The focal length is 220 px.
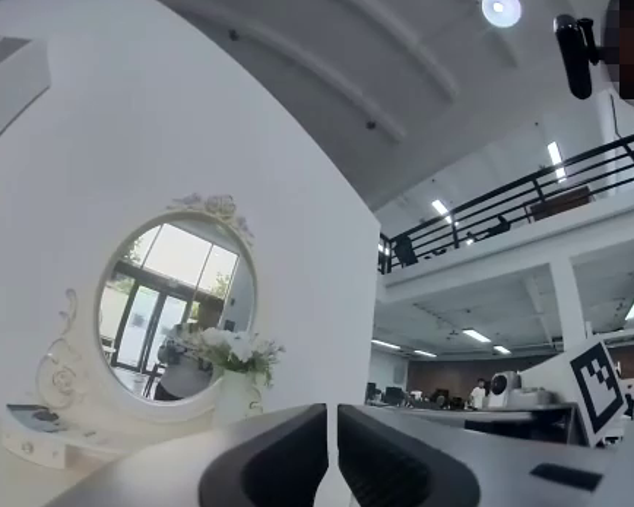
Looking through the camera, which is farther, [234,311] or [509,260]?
[509,260]

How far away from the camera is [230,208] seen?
2.519 feet

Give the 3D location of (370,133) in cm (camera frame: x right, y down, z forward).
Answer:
(121.5, -290.4, 508.1)

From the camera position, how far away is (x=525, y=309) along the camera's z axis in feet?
10.02

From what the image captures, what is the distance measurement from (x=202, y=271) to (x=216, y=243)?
107 mm

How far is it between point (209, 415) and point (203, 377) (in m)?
0.11

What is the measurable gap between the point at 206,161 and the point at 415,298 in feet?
10.28

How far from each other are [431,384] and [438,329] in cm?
225.9

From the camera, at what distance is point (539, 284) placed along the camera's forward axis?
2311mm

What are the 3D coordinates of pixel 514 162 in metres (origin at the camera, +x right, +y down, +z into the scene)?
(4.860, -2.555, 4.379)

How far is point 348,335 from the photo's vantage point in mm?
911

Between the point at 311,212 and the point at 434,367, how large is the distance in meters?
6.54

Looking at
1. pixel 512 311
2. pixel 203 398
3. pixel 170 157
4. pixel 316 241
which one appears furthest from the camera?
pixel 512 311

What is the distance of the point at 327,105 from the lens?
15.615ft

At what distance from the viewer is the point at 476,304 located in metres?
3.34

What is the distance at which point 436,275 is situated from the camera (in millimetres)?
2817

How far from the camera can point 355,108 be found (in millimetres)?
4691

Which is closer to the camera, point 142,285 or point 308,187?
point 142,285

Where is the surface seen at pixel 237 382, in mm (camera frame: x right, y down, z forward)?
(-217, 328, 503)

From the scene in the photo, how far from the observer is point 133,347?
1.538 ft

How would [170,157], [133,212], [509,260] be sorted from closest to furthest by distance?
1. [133,212]
2. [170,157]
3. [509,260]

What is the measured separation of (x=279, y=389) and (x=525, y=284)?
3274 millimetres

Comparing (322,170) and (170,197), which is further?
(322,170)
